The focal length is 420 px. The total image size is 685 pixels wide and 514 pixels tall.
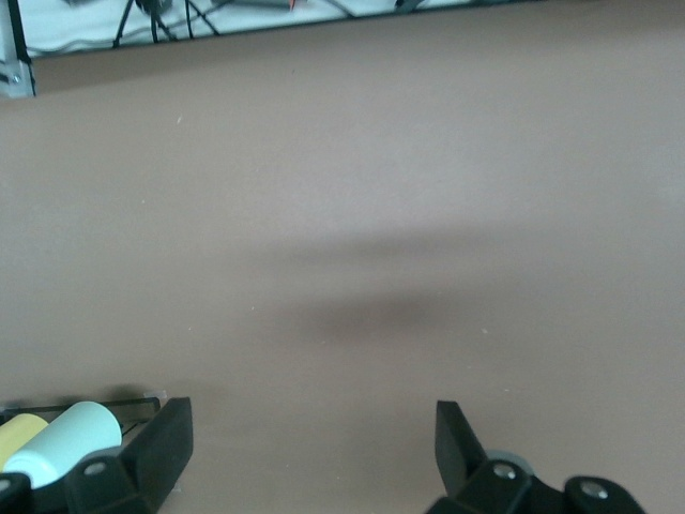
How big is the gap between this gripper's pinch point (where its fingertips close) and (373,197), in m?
0.35

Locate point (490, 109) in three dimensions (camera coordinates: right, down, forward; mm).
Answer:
(165, -169, 468)

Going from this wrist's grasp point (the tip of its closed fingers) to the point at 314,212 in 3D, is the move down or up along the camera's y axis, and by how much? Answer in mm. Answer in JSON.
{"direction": "up", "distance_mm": 115}

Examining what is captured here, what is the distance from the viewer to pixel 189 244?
51.3 cm

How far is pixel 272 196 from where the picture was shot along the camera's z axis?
498 millimetres

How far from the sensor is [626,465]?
1.656 feet

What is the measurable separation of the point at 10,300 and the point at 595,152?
749 millimetres

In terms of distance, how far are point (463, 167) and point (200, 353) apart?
1.305ft

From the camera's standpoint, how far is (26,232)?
0.53m

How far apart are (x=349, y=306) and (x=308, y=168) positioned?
0.567 feet

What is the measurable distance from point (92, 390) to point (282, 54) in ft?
1.62

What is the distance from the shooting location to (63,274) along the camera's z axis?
53.0 centimetres

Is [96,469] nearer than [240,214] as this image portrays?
Yes

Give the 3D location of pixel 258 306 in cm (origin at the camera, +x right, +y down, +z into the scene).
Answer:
(-10.8, 6.0, 51.6)

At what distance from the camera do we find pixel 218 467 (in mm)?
547

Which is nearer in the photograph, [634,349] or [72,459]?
[72,459]

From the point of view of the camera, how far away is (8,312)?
1.780ft

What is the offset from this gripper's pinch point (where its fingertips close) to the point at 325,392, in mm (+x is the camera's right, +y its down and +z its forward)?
(-14, 109, 359)

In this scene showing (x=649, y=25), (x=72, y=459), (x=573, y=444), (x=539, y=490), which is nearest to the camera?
(x=539, y=490)

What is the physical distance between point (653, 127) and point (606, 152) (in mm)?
55

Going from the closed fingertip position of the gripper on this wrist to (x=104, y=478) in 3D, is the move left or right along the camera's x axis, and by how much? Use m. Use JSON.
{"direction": "left", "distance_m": 0.049}

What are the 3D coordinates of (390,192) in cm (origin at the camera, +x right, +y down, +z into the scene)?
(5.3, -7.8, 48.7)

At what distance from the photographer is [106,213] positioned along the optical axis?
516mm

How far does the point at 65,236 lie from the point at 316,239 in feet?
1.06

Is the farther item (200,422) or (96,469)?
(200,422)

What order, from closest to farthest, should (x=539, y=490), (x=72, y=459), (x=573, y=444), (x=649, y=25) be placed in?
1. (x=539, y=490)
2. (x=72, y=459)
3. (x=649, y=25)
4. (x=573, y=444)

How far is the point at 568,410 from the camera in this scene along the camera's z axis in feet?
1.65
